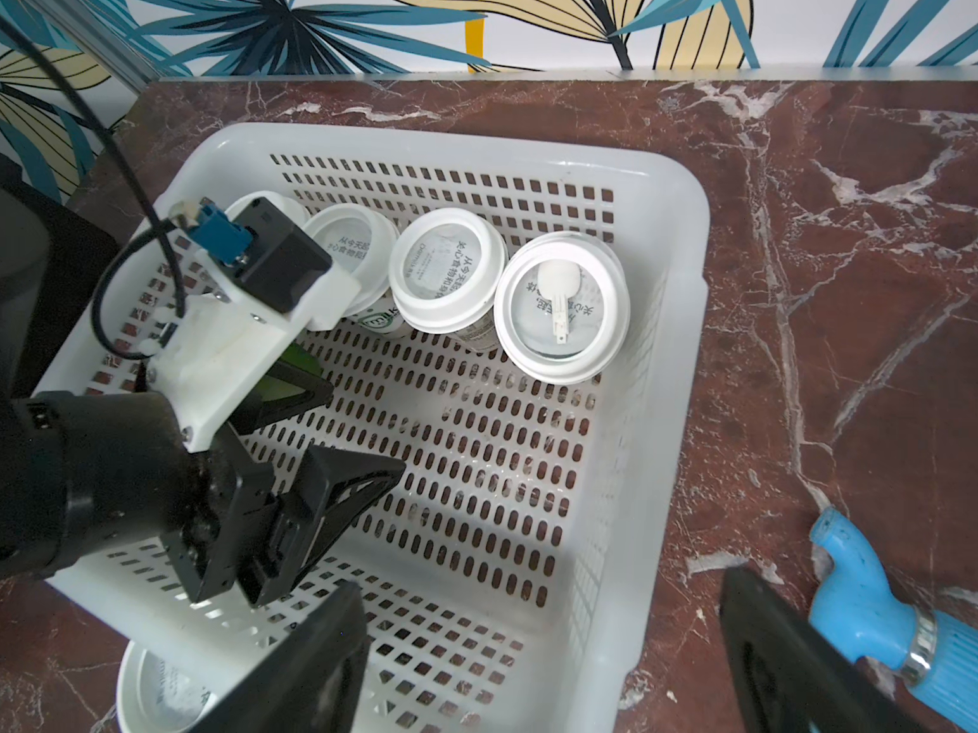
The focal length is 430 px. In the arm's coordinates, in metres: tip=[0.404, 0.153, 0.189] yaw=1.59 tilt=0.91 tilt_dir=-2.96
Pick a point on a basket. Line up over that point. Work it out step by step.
Basket: pixel (680, 369)
Going straight down, the gripper lands at: (604, 570)
Gap right in the picture ~ 0.042 m
Gap up in the picture ~ 0.071 m
Picture right, in the arm's axes = (cos(yaw), sin(yaw)) = (cos(1.59), sin(1.59)) = (-0.019, 1.000)
Picture up, in the arm's axes = (-sin(yaw), cos(yaw)) = (-1.000, -0.019)
Move = gap right * picture right + gap up * picture up = 0.042 * (-0.019, 1.000) + 0.071 * (-1.000, -0.019) = (-0.072, 0.041) m
New position = tip + move = (0.404, 0.153) + (-0.072, 0.041) = (0.332, 0.194) m
Distance to move = sqrt((-0.072)**2 + 0.041**2) = 0.083 m
Lined up before the move (within 0.02 m)? 0.083 >= 0.02, so no
